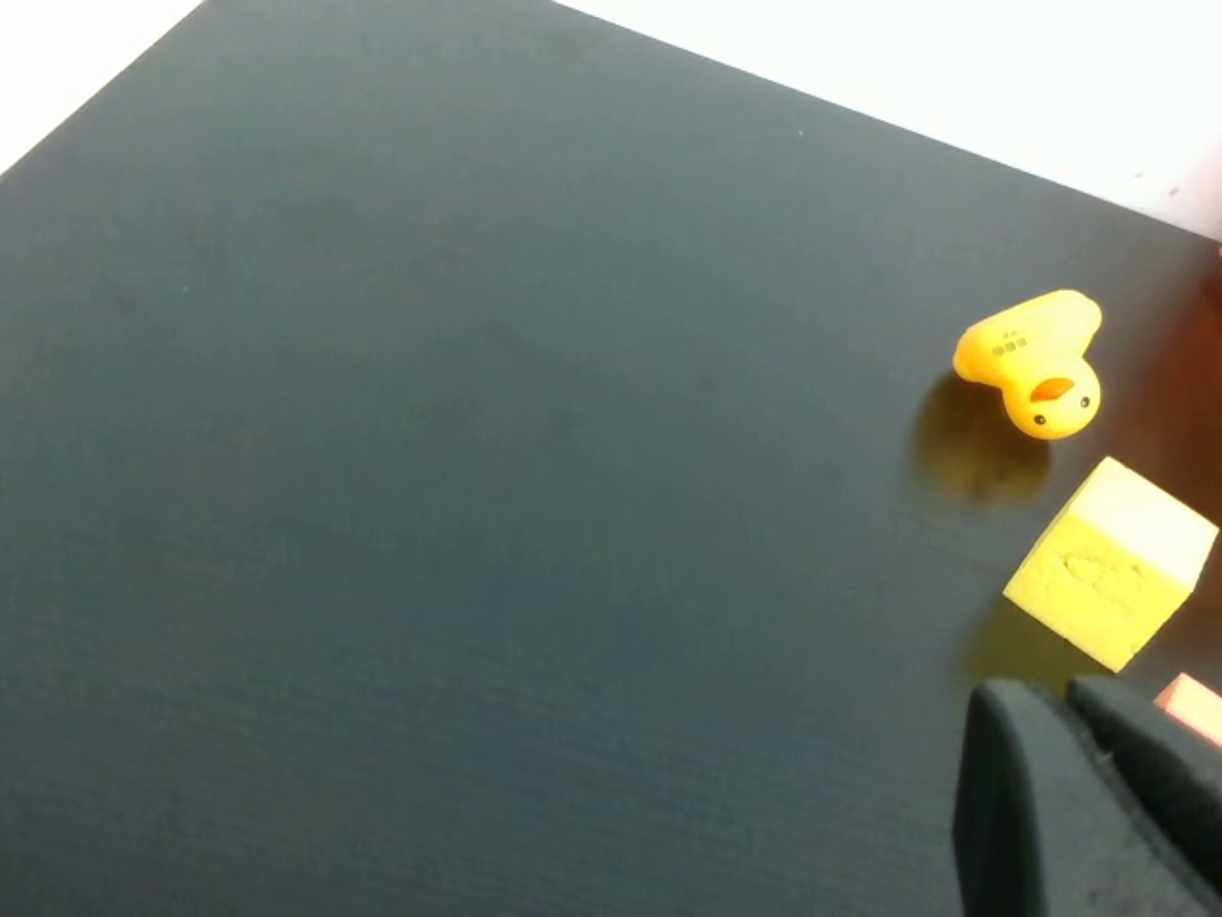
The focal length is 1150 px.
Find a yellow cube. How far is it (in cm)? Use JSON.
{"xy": [1112, 566], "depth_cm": 30.9}
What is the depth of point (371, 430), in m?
0.31
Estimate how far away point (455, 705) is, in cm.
25.2
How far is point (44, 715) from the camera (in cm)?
22.4
